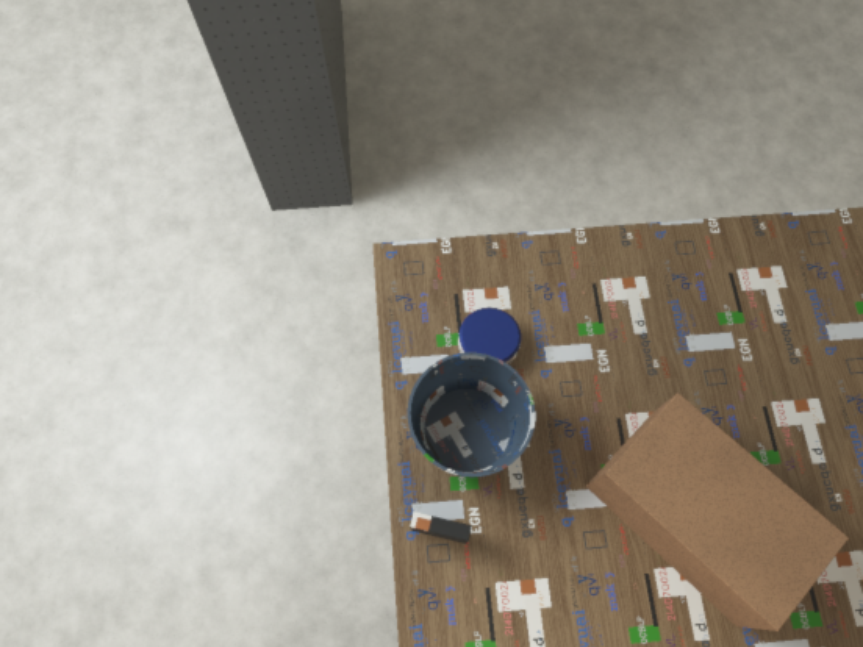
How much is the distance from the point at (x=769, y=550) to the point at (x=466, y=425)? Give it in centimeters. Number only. 38.6
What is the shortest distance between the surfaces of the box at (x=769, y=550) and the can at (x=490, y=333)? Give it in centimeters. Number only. 18.4
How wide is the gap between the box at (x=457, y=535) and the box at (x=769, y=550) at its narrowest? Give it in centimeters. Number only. 16.3
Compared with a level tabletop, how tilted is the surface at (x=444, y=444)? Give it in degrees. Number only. 0
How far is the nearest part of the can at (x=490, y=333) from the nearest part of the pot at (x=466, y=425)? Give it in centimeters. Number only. 1.8
